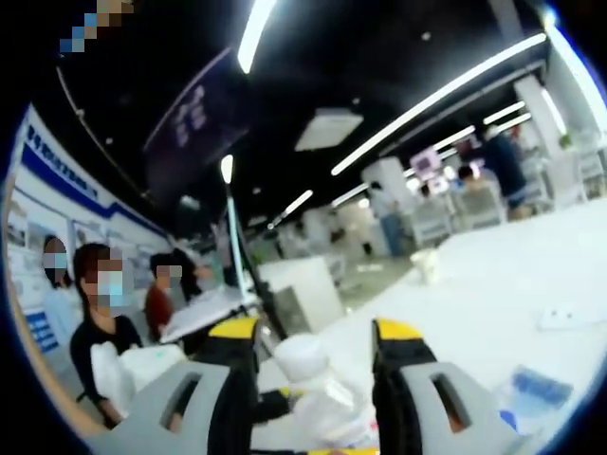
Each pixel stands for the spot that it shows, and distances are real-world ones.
- point (145, 282)–point (471, 192) distance: 4.51 m
- the bottle cap at (302, 357) camera depth: 0.10 m
- depth to point (352, 198): 5.03 m
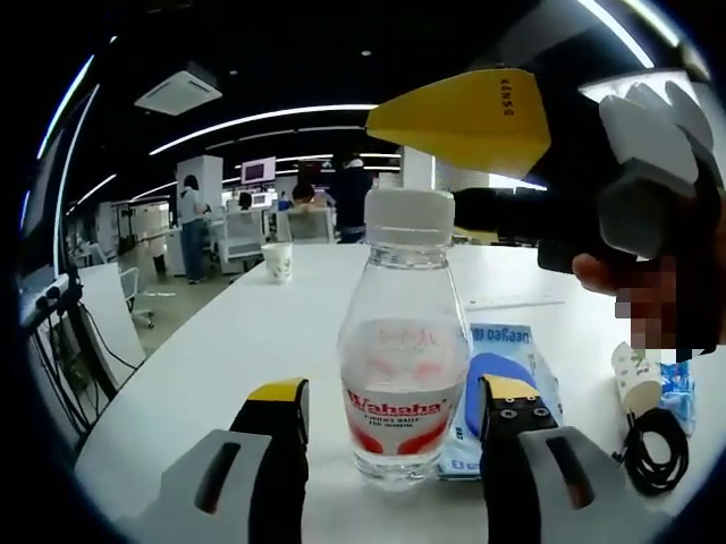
- point (368, 400)–the white cap at (408, 218) distance: 0.07 m
- the white table at (227, 351) camera depth: 0.25 m
- depth to the white cap at (408, 218): 0.07 m
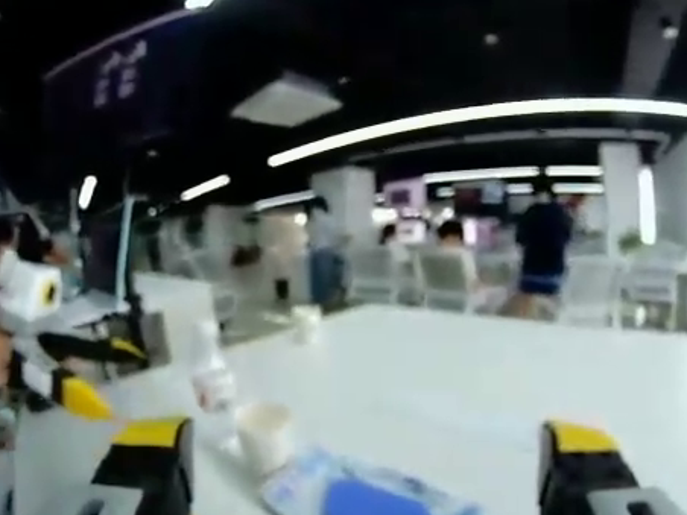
- the wipes pack at (368, 512)–the cup at (263, 436) distance: 0.13 m
- the wipes pack at (368, 512) camera depth: 0.23 m
- depth to point (360, 331): 0.87 m
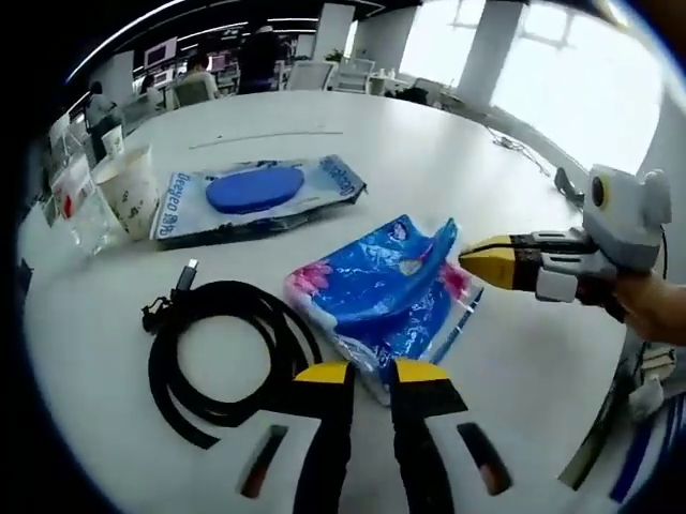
- point (307, 271)–the flat packet at (257, 195) distance: 0.11 m
- the flat packet at (257, 195) camera depth: 0.19 m
- depth to the tissue pack at (381, 295): 0.14 m
